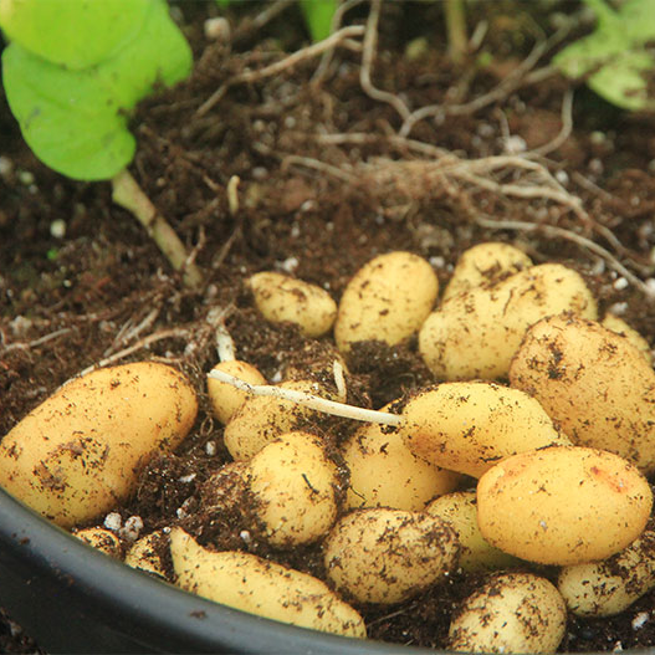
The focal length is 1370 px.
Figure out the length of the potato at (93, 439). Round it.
7 cm
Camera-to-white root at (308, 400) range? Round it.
43 cm
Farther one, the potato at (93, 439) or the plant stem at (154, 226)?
The plant stem
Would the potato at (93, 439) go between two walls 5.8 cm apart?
Yes
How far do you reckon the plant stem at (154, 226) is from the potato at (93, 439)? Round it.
12 cm
